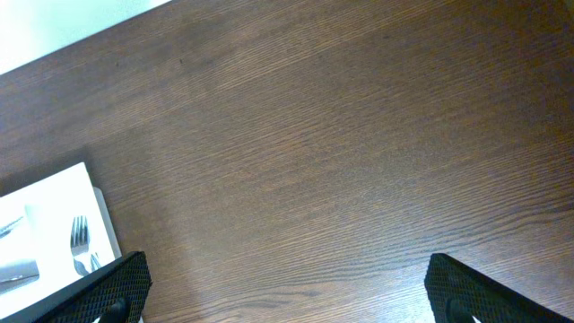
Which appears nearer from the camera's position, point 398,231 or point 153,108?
point 398,231

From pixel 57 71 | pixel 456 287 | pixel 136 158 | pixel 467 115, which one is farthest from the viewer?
pixel 57 71

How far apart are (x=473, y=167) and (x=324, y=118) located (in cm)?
17.9

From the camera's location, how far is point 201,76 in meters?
0.378

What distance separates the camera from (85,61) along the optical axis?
1.320 feet

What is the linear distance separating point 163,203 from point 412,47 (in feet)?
1.191

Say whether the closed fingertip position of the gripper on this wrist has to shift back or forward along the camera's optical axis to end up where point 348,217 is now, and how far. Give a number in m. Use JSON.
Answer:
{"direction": "forward", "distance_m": 0.247}

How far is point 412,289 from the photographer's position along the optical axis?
1.074 ft

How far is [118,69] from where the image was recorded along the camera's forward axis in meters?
0.395

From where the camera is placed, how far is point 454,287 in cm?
7.9

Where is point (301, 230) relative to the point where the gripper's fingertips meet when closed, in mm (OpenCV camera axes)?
(21, 48, 253)

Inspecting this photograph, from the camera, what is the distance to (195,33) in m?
0.384

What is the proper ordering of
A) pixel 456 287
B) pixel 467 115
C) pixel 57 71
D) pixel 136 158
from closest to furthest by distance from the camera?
pixel 456 287 → pixel 467 115 → pixel 136 158 → pixel 57 71

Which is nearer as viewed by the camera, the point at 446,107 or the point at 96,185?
the point at 446,107

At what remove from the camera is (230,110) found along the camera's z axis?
370 mm

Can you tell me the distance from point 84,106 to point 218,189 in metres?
0.225

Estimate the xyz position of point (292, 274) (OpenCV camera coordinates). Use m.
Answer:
(0.010, 0.135, 0.346)

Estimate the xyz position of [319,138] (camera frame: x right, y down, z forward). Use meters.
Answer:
(0.043, -0.026, 0.353)

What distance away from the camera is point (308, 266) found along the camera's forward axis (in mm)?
344

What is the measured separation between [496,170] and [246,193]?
11.39 inches

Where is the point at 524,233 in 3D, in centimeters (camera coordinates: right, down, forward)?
(26.3, 8.1, 31.6)

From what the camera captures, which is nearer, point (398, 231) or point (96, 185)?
point (398, 231)

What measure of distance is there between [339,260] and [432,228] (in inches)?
4.41

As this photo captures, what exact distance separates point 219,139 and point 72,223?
0.703ft

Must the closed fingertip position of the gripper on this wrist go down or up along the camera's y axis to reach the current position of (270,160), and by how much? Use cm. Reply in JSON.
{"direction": "up", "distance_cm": 3.5}

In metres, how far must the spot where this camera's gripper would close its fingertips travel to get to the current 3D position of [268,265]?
0.272

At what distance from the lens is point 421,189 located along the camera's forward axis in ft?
1.093
